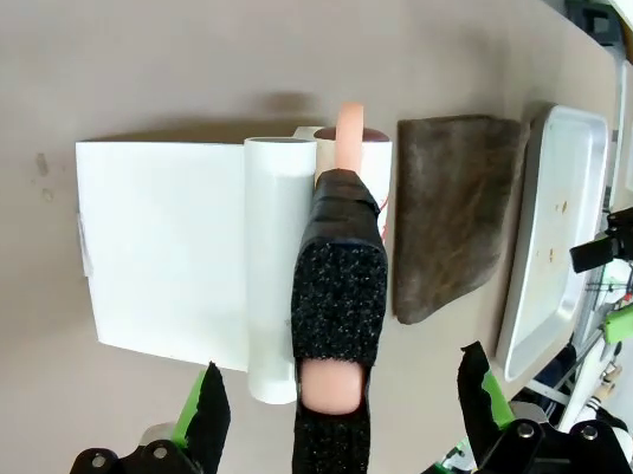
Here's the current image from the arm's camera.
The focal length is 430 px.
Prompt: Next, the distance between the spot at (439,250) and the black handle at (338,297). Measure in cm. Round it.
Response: ~28 cm

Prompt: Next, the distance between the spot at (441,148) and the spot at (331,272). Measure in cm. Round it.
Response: ~26 cm

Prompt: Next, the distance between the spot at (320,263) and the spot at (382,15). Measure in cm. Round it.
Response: ~24 cm

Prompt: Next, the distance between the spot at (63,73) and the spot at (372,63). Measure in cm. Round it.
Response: ~19 cm

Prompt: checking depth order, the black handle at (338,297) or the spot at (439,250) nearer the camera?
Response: The black handle at (338,297)

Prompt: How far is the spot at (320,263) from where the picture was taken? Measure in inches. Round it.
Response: ~4 in

